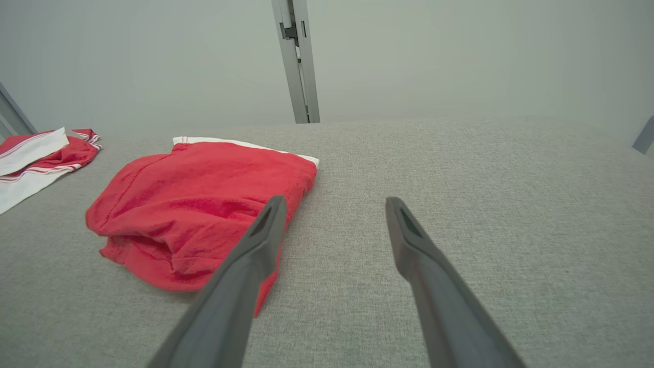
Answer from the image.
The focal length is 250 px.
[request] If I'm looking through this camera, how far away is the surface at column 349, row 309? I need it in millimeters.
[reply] 172 mm from the camera.
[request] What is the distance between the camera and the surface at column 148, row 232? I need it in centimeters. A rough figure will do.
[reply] Roughly 18 cm from the viewpoint.
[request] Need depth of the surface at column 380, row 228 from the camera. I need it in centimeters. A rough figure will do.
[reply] 22 cm or so.
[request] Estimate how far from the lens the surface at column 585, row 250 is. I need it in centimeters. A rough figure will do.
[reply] 19 cm from the camera.
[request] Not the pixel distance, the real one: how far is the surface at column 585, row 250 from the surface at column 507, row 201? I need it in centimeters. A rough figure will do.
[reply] Roughly 7 cm.
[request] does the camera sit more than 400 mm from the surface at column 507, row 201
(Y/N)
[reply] N
